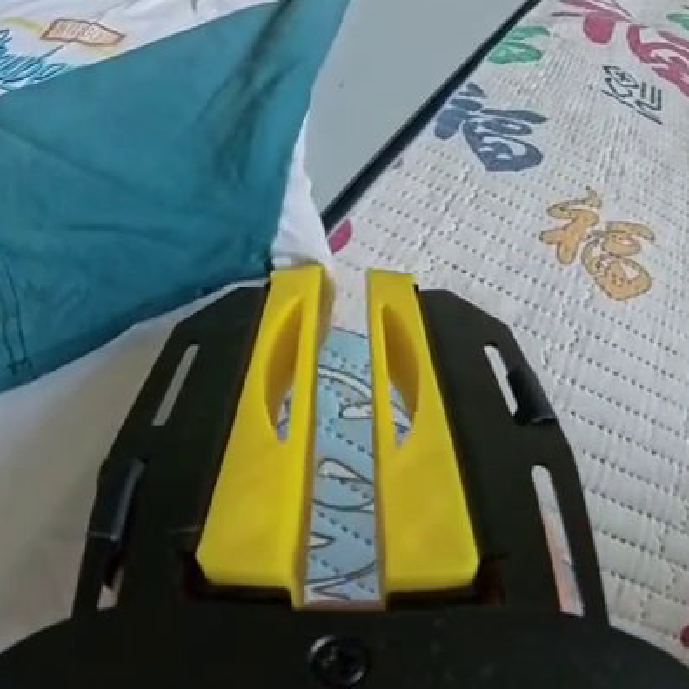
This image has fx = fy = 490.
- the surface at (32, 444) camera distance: 8 in.
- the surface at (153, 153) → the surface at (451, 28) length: 13 in.
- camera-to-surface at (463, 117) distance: 14 in.
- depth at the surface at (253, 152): 11 in.
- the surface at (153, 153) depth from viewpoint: 11 in.
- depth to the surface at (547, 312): 11 in.
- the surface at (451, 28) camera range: 17 in.
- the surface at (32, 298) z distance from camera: 9 in.
